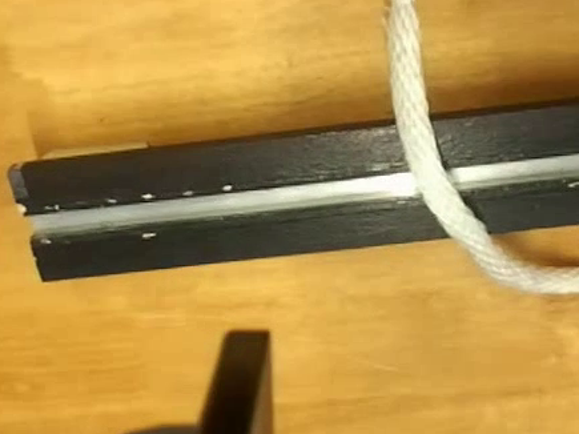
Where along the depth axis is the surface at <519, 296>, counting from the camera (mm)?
596 mm
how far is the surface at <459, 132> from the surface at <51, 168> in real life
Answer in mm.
216 mm
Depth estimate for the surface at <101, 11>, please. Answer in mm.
553 mm
